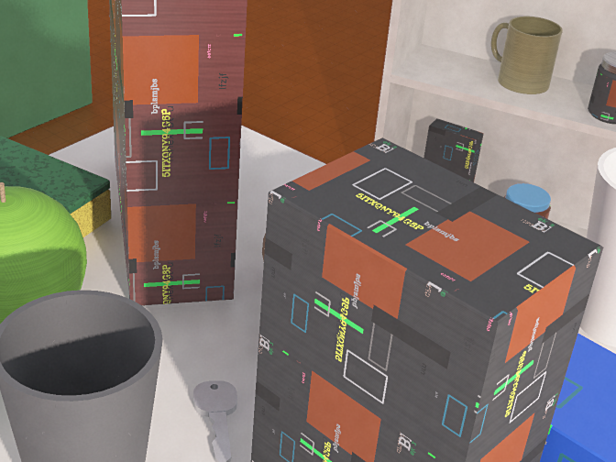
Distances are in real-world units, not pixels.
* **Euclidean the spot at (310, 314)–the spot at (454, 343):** 2.5 inches.
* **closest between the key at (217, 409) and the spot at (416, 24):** The key at (217, 409).
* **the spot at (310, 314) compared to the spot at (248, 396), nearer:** The spot at (310, 314).
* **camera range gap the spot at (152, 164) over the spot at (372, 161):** 5.2 inches.
